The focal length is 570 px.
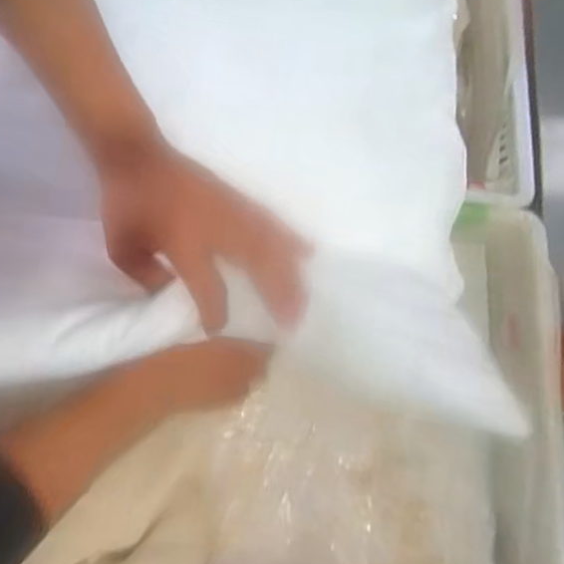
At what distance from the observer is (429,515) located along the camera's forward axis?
66.3 cm

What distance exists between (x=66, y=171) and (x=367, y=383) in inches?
12.83

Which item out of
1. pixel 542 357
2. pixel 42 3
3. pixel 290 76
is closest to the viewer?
pixel 42 3

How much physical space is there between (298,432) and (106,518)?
0.220 m

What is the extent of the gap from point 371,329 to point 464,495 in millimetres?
317

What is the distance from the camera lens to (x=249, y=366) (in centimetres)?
56.8

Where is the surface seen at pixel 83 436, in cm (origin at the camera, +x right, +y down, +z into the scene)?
(-15.0, 11.1, 43.1)

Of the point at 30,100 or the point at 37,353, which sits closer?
the point at 37,353

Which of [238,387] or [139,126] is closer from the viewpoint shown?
[139,126]

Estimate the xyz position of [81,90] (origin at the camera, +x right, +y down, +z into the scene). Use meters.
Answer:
(-0.153, -0.145, 0.394)

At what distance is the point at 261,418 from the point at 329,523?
0.117m

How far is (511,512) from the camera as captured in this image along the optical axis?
25.28 inches

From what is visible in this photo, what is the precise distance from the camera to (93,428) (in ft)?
1.438

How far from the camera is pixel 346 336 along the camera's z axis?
425 millimetres

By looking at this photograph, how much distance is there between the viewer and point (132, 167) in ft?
1.343

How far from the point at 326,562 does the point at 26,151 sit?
0.506 metres

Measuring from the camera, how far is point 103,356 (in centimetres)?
38.4

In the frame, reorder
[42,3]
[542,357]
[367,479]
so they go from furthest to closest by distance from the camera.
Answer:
[367,479] > [542,357] > [42,3]

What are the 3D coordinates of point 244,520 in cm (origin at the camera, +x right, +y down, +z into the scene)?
(-4.7, 23.7, 64.7)

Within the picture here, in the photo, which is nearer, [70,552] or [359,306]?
[359,306]

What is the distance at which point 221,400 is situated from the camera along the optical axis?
557 millimetres

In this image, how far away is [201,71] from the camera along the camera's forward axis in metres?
0.713

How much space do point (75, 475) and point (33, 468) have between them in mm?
36
